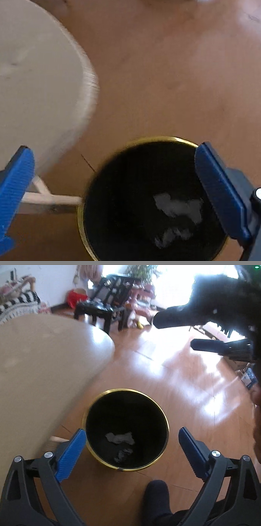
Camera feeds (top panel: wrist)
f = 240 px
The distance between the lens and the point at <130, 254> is 430 mm.
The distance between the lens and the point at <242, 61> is 689 mm.
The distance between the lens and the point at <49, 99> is 232 mm.
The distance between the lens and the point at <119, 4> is 978 mm.
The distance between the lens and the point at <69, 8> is 1076 mm.
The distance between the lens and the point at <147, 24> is 872 mm.
